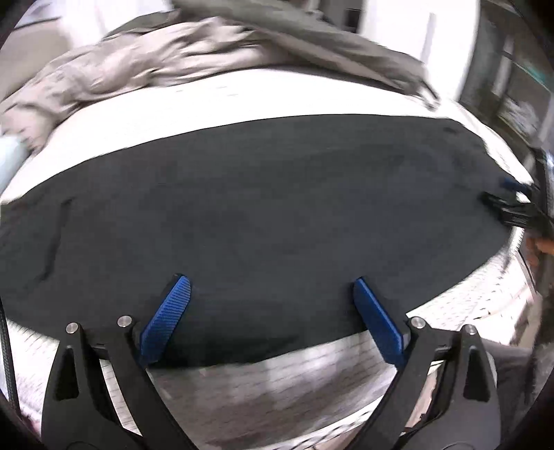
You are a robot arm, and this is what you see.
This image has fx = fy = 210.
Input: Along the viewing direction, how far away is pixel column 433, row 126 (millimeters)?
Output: 335
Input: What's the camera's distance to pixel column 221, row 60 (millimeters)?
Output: 472
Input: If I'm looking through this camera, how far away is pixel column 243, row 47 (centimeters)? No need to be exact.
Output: 47
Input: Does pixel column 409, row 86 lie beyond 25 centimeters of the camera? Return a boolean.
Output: True
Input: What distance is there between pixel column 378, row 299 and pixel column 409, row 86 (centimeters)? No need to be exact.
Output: 75
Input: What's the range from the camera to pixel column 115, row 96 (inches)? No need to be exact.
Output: 18
